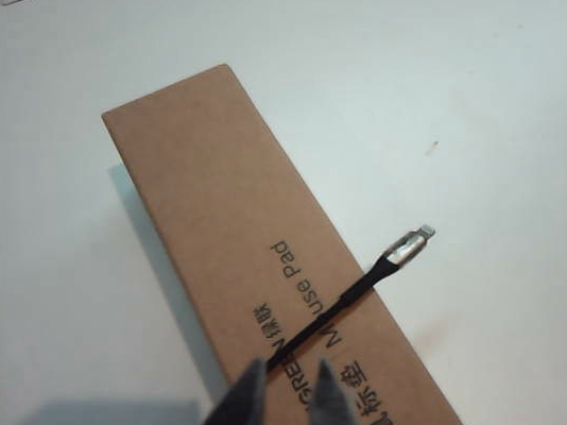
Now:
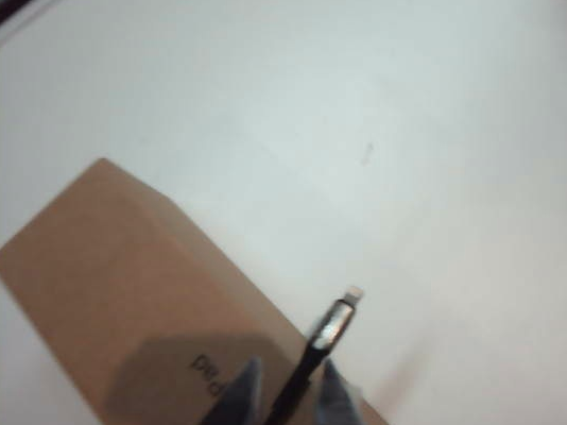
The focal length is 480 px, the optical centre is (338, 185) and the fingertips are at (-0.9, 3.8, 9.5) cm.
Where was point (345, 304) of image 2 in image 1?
[419, 235]
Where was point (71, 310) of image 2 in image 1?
[171, 173]
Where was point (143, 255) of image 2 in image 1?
[247, 148]
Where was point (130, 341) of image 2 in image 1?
[220, 212]
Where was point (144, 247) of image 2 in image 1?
[249, 142]
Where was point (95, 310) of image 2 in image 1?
[193, 179]
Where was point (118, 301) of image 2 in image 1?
[216, 177]
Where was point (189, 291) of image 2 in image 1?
[282, 188]
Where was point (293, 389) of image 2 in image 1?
[361, 289]
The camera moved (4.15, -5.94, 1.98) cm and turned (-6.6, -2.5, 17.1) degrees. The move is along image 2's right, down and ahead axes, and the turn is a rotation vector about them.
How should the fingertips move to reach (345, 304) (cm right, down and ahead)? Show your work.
In image 1: (419, 235)
Lens distortion: small
Corrected for the turn = (419, 235) rotated by (6.6, 2.5, -17.1) degrees = (443, 151)
Parallax in y = 151 - 304 = -153 px
Pixels from centre = 151 - 185 = -34 px
Depth = (focal length · move down - pixels from centre · move ahead) / parallax = (480 · (-5.94) - (-34) · 1.98) / (-153) = (-2851.2 - (-67.32)) / (-153) = -2783.88 / (-153) = 18.2 cm
Right of the camera = (x - centre x) · depth / focal length = (345 - 338) · 18.2 / 480 = 0.3 cm
Down from the camera = (y - centre y) · depth / focal length = (304 - 185) · 18.2 / 480 = 4.5 cm
From the fingertips = (right, down, depth) - fingertips = (0.3, 4.5, 18.2) - (-0.9, 3.8, 9.5) = (1.2, 0.7, 8.7) cm
If I closed now, would that point be between the fingertips? no
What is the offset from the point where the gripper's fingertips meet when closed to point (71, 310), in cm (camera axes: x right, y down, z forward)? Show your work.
In image 1: (171, 173)
Lens distortion: small
Corrected for the turn = (171, 173) rotated by (6.6, 2.5, -17.1) degrees = (189, 165)
Parallax in y = 165 - 310 = -145 px
Pixels from centre = 165 - 185 = -20 px
Depth = (focal length · move down - pixels from centre · move ahead) / parallax = (480 · (-5.94) - (-20) · 1.98) / (-145) = (-2851.2 - (-39.6)) / (-145) = -2811.6 / (-145) = 19.4 cm
Right of the camera = (x - centre x) · depth / focal length = (71 - 338) · 19.4 / 480 = -10.8 cm
Down from the camera = (y - centre y) · depth / focal length = (310 - 185) · 19.4 / 480 = 5.1 cm
From the fingertips = (right, down, depth) - fingertips = (-10.8, 5.1, 19.4) - (-0.9, 3.8, 9.5) = (-9.9, 1.3, 9.9) cm
If I closed now, would that point be between the fingertips? no
